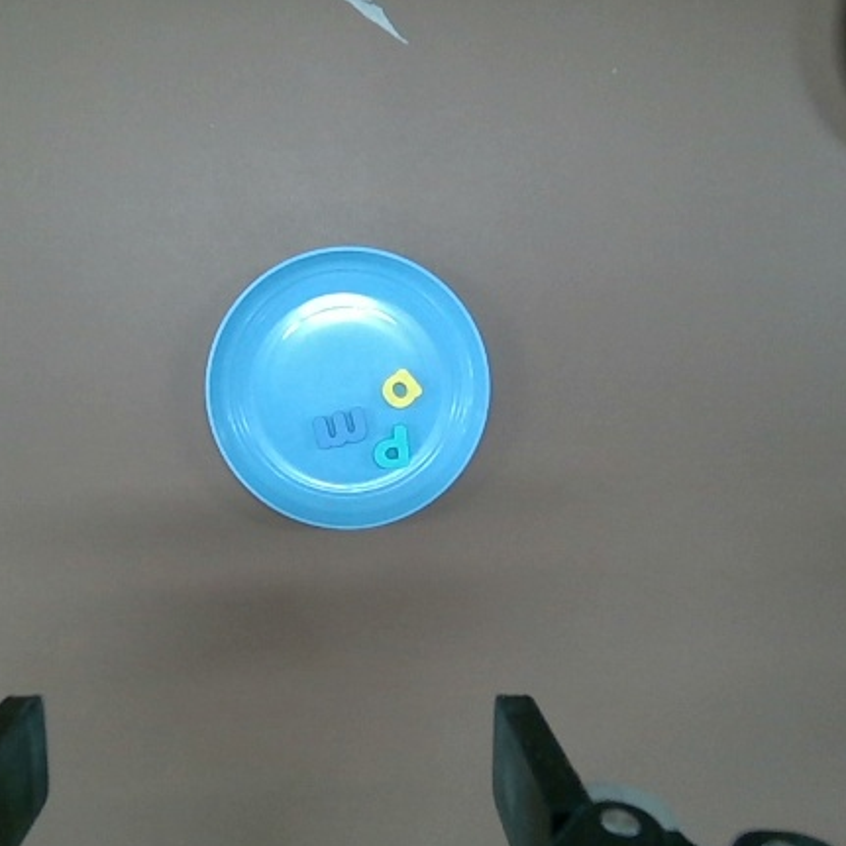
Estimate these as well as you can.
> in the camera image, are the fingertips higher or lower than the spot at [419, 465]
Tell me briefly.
In the camera image, the fingertips appear lower than the spot at [419, 465].
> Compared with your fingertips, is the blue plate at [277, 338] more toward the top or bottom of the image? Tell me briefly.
The blue plate at [277, 338] is nearer the top of the image than the fingertips.
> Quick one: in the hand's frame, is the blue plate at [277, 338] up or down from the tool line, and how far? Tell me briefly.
Shift 3.5 inches up to line up.
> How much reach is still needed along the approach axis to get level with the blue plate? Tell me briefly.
Roughly 15.2 inches ahead of the tips.
